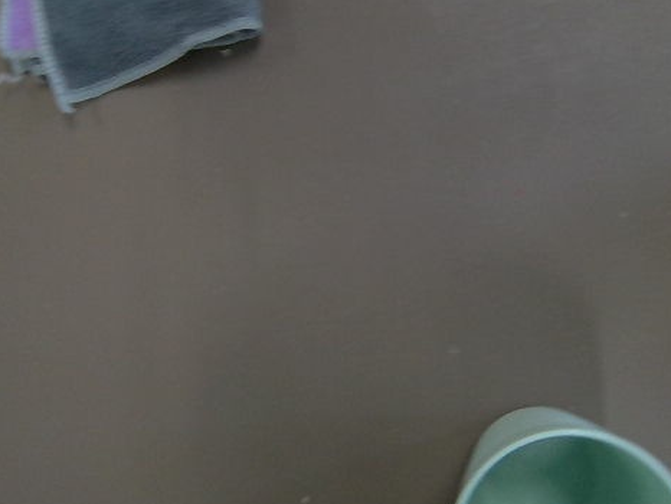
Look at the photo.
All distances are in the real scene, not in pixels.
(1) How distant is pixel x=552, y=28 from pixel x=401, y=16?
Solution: 2.6in
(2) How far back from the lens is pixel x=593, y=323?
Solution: 11.2in
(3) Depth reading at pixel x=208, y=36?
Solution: 11.8in
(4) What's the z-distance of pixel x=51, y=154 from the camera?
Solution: 13.0in
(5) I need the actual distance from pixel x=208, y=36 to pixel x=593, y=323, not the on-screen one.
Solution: 8.4in
